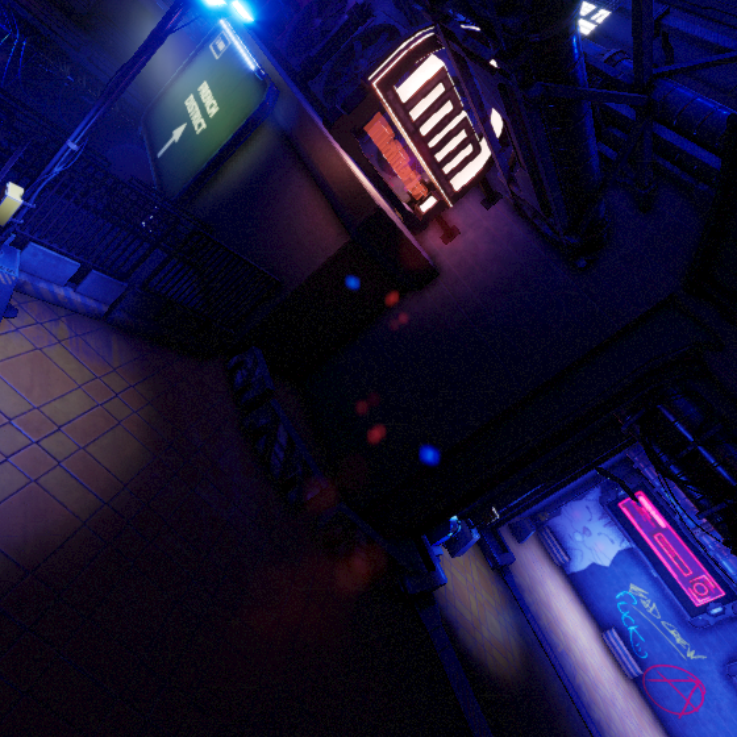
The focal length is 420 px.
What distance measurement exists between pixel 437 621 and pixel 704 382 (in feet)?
30.8

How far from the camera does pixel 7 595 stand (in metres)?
5.06

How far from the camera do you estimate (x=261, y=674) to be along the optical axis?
680 centimetres

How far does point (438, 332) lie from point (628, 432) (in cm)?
776

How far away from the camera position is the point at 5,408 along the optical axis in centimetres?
633

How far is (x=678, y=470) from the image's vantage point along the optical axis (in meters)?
12.1

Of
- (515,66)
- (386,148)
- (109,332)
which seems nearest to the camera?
(515,66)

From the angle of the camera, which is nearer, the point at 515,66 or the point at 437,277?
the point at 515,66

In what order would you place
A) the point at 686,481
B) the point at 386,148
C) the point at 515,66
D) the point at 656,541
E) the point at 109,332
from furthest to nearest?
1. the point at 656,541
2. the point at 386,148
3. the point at 686,481
4. the point at 109,332
5. the point at 515,66

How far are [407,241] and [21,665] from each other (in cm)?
997

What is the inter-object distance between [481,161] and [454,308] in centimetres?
385

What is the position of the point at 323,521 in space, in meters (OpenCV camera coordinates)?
(-1.02, 3.51, 9.87)

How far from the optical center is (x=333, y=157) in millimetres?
11003

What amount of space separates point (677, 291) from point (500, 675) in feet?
37.8

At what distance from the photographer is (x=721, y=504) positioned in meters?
11.1

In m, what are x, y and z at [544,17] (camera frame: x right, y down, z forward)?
(2.27, -4.52, 5.20)

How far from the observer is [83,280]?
813 centimetres

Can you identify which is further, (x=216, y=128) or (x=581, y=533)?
(x=581, y=533)

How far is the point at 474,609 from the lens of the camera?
538 inches

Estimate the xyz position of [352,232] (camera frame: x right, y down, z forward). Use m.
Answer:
(-0.37, -3.31, 10.11)

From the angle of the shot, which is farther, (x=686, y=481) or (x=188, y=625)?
(x=686, y=481)

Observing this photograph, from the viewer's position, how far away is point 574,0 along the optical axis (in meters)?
5.13

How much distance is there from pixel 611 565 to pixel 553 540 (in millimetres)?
3463
